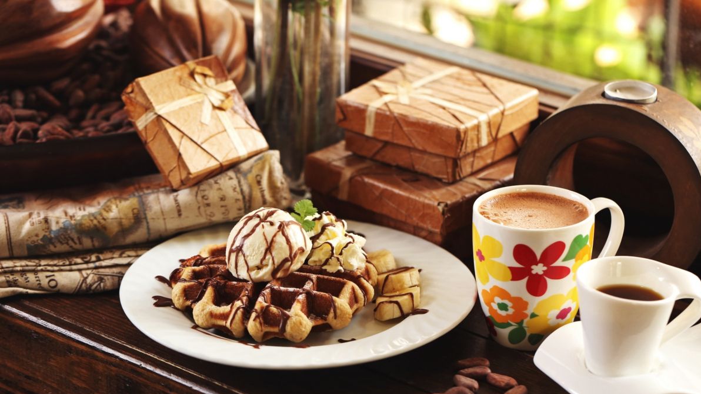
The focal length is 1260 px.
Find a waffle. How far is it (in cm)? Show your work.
Pixel: (270, 301)
Opposite edges: (172, 291), (365, 304)
Span in the image = sqrt((365 - 172)**2 + (304 - 291)**2) = 193 px
Physical span ~ 13.7 cm
Distance = focal length * physical span / span in the image = 1260 * 13.7 / 193 = 89.4 cm
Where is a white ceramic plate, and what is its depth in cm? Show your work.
Pixel: (324, 346)
Opposite edges: (123, 309), (474, 299)
Span in the image = sqrt((474 - 123)**2 + (309 - 299)**2) = 351 px
Physical span ~ 25.1 cm
Distance = focal length * physical span / span in the image = 1260 * 25.1 / 351 = 90.1 cm
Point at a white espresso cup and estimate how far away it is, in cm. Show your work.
Pixel: (632, 319)
Opposite edges: (585, 355), (685, 270)
Span in the image = sqrt((685 - 585)**2 + (355 - 270)**2) = 131 px
Physical span ~ 8.6 cm
Distance = focal length * physical span / span in the image = 1260 * 8.6 / 131 = 82.7 cm
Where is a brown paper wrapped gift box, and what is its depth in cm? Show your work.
Pixel: (400, 192)
Opposite edges: (305, 178), (507, 183)
Span in the image = sqrt((507 - 305)**2 + (183 - 178)**2) = 202 px
Physical span ~ 16.6 cm
Distance = focal length * physical span / span in the image = 1260 * 16.6 / 202 = 103.5 cm
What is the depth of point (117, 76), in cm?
110.0
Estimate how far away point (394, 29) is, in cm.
129.5
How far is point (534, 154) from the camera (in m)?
0.992
